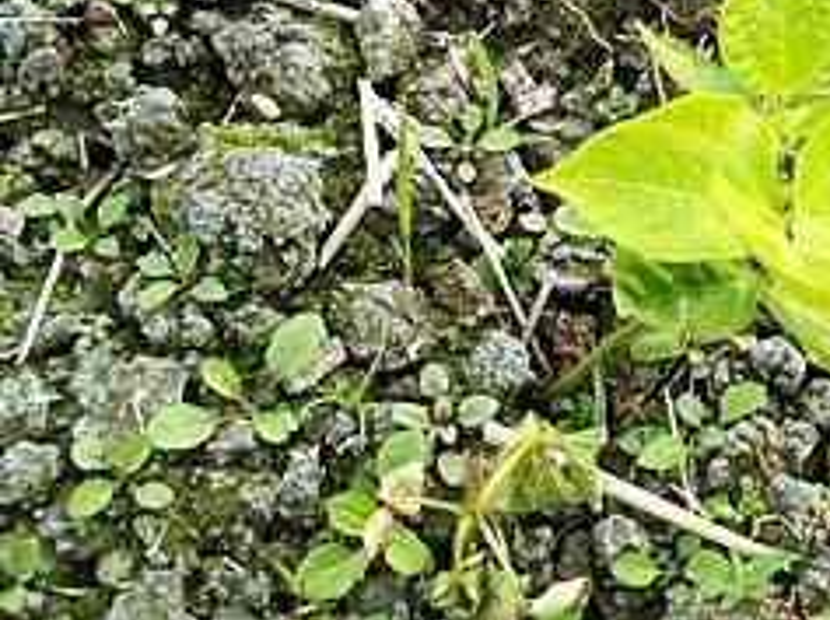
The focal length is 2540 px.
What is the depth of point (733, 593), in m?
0.53
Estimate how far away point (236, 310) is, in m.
0.55
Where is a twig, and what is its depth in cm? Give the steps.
Location: (649, 502)
Opposite edges: (485, 429), (768, 555)
Apparent size = sqrt((768 - 485)^2 + (555 - 429)^2) = 310 px
Actual size ≈ 6.6 cm
Depth = focal length * actual size / apparent size = 2540 * 6.6 / 310 = 54.1 cm
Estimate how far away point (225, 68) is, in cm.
58.2
